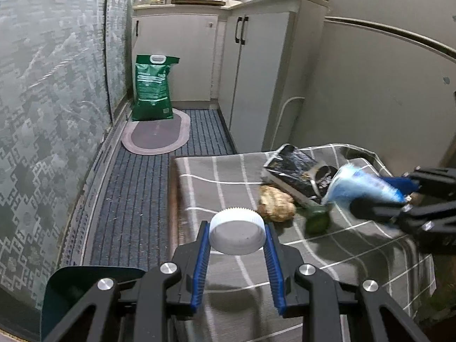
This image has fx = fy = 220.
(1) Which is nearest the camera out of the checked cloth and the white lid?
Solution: white lid
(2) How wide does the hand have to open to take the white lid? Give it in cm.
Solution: 2.9
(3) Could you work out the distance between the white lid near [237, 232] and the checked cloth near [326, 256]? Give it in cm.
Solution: 10.7
